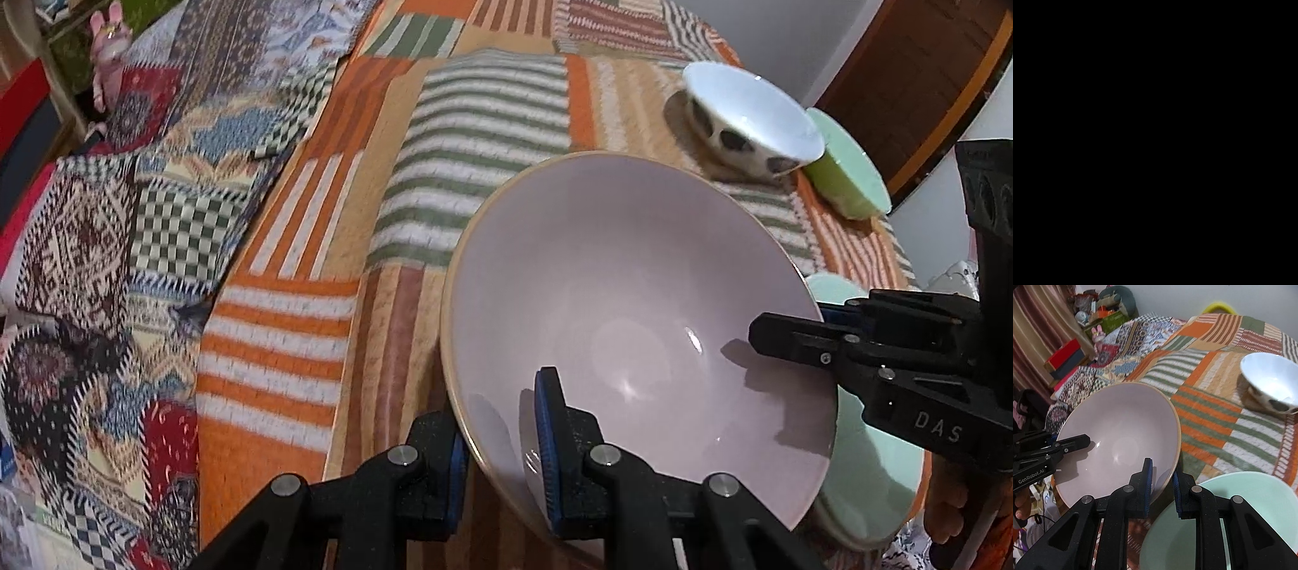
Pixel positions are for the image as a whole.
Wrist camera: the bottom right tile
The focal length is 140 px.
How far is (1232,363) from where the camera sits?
0.232 m

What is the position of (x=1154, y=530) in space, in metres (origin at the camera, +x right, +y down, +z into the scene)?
(-0.002, 0.102, 0.106)

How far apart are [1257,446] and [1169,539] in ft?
0.492

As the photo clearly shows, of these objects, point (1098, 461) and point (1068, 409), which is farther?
point (1068, 409)

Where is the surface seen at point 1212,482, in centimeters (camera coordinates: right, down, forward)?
(5.8, 5.5, 12.0)

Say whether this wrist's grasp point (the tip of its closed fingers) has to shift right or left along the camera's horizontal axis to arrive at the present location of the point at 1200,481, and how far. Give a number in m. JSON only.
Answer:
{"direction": "right", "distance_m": 0.049}

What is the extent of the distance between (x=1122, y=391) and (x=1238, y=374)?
0.220 meters

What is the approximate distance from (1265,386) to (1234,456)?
0.502 ft

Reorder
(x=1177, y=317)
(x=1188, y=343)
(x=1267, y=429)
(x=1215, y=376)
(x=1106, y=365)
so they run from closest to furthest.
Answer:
(x=1267, y=429) → (x=1215, y=376) → (x=1188, y=343) → (x=1106, y=365) → (x=1177, y=317)

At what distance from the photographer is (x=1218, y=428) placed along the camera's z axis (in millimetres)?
177

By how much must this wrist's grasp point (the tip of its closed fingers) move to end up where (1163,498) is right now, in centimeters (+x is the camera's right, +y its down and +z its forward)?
(0.4, 4.9, 2.5)

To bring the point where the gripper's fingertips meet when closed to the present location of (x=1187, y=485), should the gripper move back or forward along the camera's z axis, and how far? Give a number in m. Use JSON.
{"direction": "back", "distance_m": 0.046}

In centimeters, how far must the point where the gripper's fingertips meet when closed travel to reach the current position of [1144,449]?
4.2

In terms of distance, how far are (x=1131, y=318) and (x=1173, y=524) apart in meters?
1.739

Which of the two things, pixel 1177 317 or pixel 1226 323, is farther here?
pixel 1177 317

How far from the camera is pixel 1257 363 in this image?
0.177m

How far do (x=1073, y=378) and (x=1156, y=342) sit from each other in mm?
478

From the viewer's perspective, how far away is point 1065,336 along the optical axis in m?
1.018

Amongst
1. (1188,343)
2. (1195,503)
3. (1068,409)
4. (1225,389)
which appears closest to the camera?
(1195,503)

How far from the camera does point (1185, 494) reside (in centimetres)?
7.4

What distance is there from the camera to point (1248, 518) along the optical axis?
0.046m

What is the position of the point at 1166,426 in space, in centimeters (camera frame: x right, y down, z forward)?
(1.0, -0.1, 13.6)

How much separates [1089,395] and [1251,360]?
600 mm

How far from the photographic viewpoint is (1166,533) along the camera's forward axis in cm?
10.4

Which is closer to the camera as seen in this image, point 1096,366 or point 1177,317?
point 1096,366

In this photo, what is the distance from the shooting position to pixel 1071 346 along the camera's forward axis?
696 mm

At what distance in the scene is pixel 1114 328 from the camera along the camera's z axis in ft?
3.552
